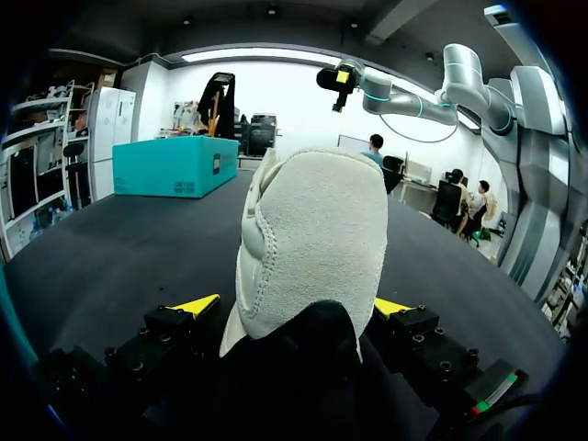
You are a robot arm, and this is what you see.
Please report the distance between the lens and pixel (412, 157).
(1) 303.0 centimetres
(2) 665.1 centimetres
1
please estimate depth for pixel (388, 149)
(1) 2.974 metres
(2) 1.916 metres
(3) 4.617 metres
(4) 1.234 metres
1
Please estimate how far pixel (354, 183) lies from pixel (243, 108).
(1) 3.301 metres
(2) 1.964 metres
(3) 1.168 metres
1
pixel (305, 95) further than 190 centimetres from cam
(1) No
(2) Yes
2
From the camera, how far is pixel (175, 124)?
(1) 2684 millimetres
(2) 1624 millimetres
1
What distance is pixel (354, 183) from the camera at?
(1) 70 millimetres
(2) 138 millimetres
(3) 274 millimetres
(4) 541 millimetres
1
